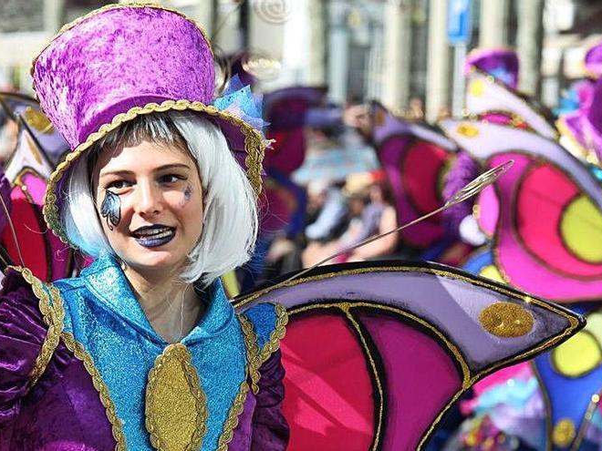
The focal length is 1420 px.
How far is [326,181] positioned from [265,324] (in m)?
8.87

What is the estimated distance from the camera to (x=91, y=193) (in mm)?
2093

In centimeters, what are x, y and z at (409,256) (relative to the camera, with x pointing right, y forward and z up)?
(57, 746, -16)

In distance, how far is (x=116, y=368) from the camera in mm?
2039

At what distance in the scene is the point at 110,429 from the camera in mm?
2029

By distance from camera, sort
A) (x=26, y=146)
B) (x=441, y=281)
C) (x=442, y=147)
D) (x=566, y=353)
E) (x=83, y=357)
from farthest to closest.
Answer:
(x=442, y=147) > (x=566, y=353) > (x=26, y=146) > (x=441, y=281) > (x=83, y=357)

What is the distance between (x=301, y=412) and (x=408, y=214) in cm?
494

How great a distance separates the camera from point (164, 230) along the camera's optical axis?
208 centimetres

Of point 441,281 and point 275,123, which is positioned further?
point 275,123

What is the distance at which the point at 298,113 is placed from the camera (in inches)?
332

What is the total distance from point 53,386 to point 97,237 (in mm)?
238

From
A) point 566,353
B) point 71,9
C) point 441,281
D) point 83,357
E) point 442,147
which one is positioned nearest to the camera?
point 83,357

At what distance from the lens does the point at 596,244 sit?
5333 mm

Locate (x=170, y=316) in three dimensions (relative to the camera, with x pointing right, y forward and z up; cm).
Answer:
(-20, 216, -14)

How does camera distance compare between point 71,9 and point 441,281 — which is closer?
point 441,281

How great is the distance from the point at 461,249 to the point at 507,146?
1.96 meters

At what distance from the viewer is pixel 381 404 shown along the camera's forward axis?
2573 millimetres

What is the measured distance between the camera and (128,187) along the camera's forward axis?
6.78ft

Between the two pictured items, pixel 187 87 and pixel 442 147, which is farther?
pixel 442 147

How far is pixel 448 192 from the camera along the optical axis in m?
6.05

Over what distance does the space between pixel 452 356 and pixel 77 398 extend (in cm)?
81

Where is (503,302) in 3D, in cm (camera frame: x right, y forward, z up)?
(35, 247, -13)

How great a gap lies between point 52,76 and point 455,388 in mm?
977
